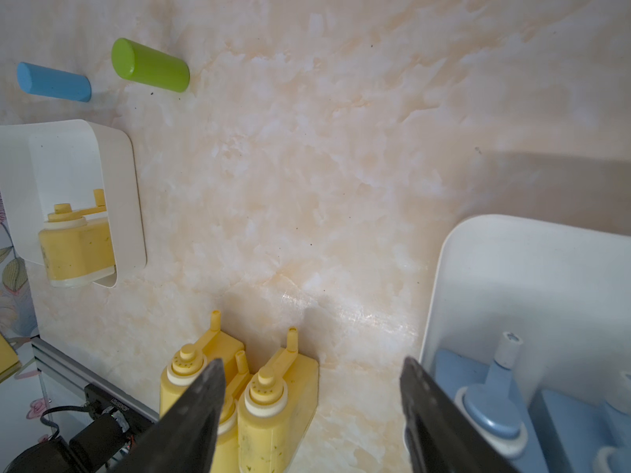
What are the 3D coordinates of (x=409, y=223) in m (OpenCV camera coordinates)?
(0.073, -0.010, 0.208)

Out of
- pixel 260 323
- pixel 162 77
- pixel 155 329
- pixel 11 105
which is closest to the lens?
pixel 162 77

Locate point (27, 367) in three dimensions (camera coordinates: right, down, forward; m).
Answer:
(-0.635, 0.270, 0.584)

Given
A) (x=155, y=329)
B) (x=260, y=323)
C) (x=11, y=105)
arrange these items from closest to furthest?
(x=260, y=323), (x=155, y=329), (x=11, y=105)

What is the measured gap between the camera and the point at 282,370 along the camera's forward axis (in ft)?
0.770

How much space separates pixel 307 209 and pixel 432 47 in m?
0.144

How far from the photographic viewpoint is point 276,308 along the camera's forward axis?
28.0 cm

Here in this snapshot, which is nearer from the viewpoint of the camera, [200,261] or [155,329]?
[200,261]

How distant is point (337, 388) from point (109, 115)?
1.312 feet

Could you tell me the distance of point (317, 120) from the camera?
219mm

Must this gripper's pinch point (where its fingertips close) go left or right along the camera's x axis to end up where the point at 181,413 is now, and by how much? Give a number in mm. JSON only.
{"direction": "left", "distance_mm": 33}

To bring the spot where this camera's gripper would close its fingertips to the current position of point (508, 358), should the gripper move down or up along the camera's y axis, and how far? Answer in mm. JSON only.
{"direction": "down", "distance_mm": 28}

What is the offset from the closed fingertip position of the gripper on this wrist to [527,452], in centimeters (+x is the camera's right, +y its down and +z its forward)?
(11.4, 6.0, 5.0)

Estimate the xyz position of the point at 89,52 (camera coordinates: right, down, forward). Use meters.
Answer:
(-0.275, -0.210, 0.311)

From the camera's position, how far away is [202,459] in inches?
2.98

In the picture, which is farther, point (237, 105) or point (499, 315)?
point (237, 105)

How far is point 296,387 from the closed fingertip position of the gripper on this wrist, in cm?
16.0

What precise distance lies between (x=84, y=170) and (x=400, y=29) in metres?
0.422

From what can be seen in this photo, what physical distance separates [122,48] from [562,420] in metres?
0.403

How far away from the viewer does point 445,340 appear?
214mm

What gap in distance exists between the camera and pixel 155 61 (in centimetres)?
22.8

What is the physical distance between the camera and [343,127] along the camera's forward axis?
0.212 metres

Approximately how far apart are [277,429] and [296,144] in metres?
0.216

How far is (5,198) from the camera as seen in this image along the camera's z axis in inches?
15.25

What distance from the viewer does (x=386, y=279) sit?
22.5 centimetres

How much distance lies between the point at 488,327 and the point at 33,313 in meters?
0.841

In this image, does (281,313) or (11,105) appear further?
(11,105)
